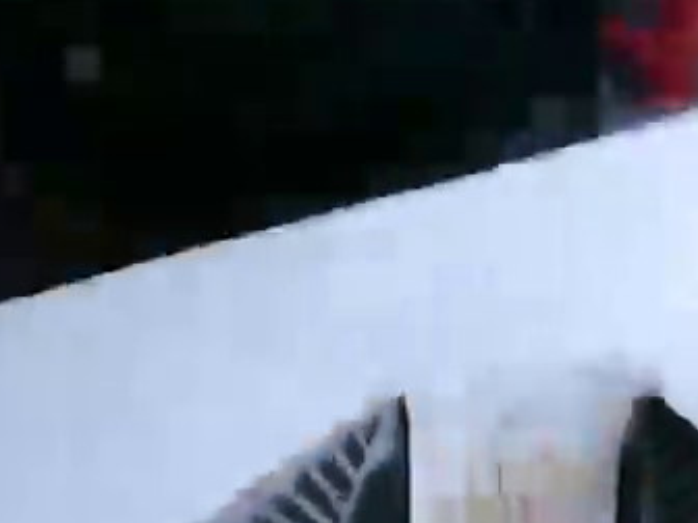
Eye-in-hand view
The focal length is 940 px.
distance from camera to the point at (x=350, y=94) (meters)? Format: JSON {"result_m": 0.756}
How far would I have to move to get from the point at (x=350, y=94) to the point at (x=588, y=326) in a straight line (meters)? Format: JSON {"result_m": 0.378}
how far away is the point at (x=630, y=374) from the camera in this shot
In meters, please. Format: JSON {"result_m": 0.420}
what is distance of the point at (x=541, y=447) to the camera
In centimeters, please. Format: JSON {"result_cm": 40.8}
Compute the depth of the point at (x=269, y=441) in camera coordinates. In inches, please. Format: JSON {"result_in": 16.8}
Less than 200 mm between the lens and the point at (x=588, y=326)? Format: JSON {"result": false}
